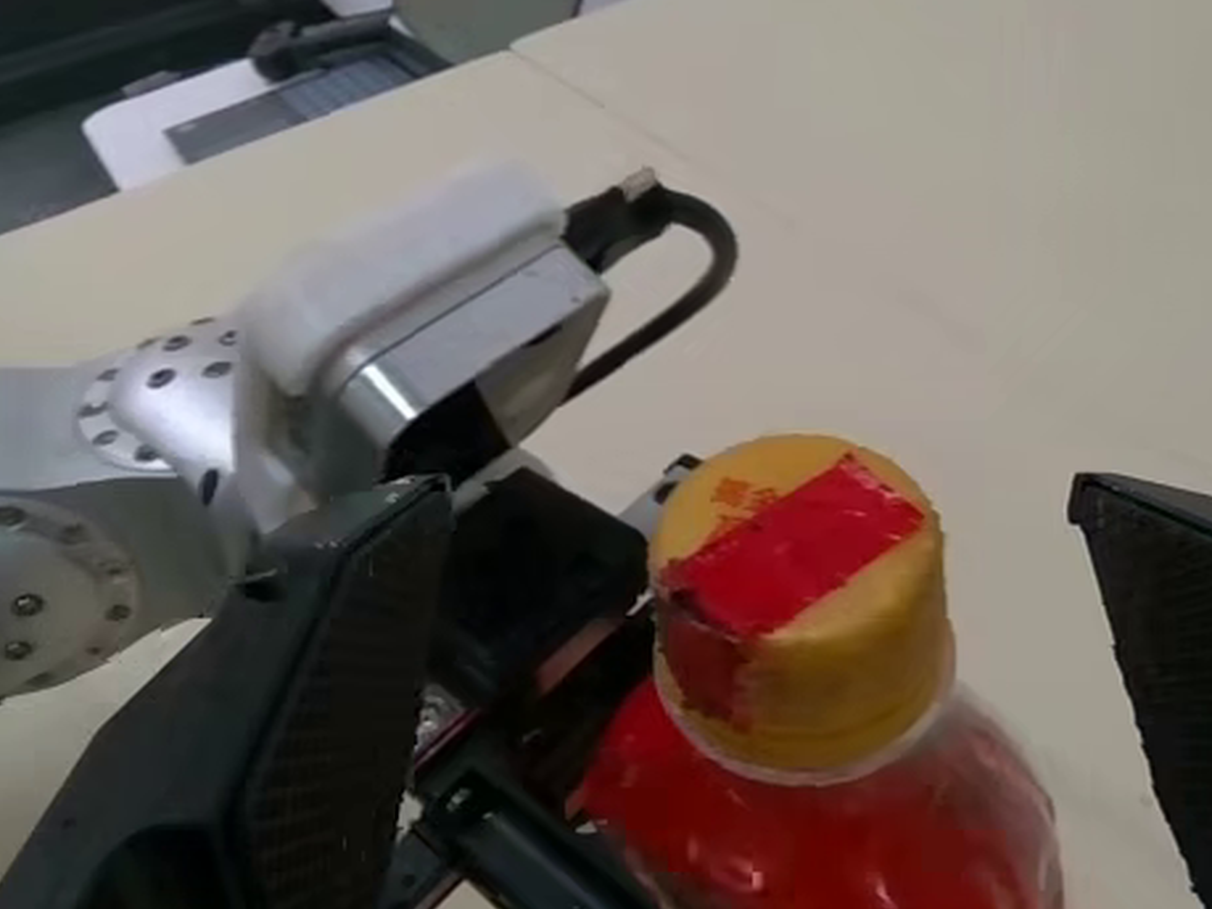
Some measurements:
How wide should I open the fingers to get around the yellow cap at (806,646) in inches? Digits only.
1.1
What is the Euclidean distance between the yellow cap at (806,646) and the bottle at (811,889) in inches? Digits only.
1.5
whats closer to the camera the bottle at (811,889) or the yellow cap at (806,646)
yellow cap
